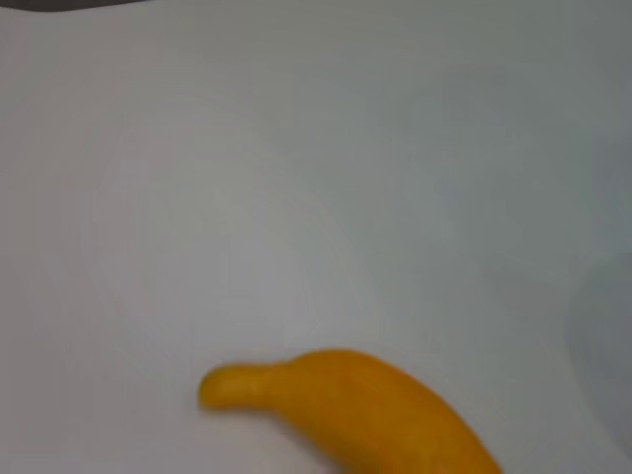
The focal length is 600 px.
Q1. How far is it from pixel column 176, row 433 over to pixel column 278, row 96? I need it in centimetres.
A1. It's about 19.1 centimetres.

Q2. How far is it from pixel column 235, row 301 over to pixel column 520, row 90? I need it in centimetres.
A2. It's about 22.6 centimetres.

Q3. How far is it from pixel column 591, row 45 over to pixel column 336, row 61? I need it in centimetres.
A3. It's about 18.2 centimetres.

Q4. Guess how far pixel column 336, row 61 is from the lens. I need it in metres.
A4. It's 0.364 metres away.

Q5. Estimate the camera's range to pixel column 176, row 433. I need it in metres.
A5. About 0.273 metres from the camera.

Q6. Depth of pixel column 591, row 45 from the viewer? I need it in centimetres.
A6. Estimated at 41.1 centimetres.

